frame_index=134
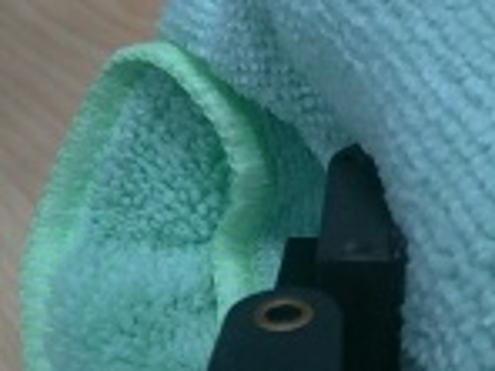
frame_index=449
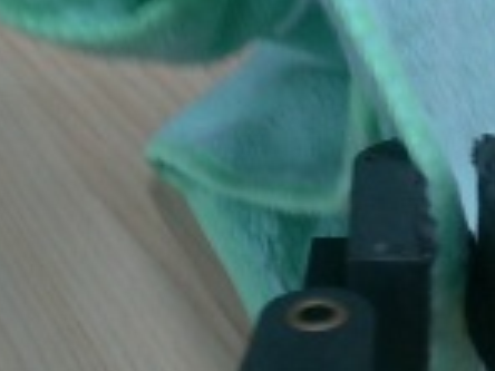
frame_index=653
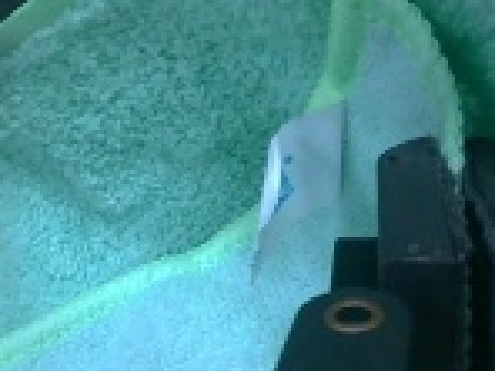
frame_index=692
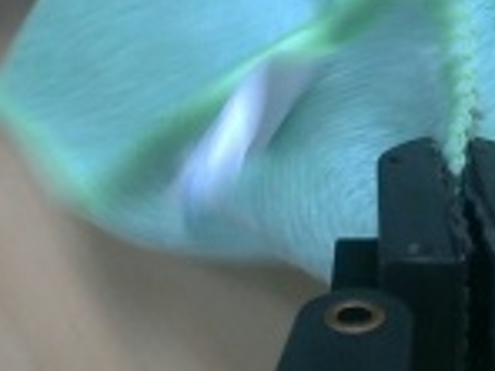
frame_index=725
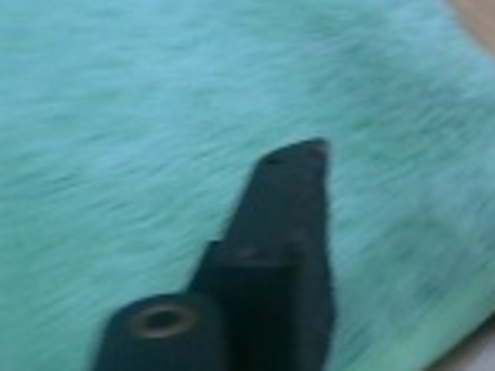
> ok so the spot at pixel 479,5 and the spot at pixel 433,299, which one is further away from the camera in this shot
The spot at pixel 479,5
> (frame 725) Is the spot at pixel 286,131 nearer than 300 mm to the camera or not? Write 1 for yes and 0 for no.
1
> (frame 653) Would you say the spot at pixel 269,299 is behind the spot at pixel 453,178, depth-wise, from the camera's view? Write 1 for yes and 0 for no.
1
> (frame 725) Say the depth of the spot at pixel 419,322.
Around 89 mm
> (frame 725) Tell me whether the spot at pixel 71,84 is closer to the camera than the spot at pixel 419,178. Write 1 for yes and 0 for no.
0
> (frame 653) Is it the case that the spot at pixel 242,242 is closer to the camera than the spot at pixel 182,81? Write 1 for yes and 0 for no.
0
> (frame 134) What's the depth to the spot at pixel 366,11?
Around 83 mm
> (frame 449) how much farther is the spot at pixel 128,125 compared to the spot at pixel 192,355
Around 56 mm
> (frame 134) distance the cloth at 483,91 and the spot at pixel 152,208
Around 66 mm
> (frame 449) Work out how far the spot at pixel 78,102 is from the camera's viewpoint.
Around 263 mm
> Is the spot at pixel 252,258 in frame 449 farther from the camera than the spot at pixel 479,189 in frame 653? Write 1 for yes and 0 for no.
1
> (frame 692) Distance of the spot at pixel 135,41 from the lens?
Around 245 mm
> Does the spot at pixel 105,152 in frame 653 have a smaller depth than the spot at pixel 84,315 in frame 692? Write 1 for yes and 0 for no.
1
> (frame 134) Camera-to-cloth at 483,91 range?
Around 74 mm
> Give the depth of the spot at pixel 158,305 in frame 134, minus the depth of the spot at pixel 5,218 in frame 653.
-83 mm
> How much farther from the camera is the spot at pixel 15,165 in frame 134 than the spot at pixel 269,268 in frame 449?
41 mm
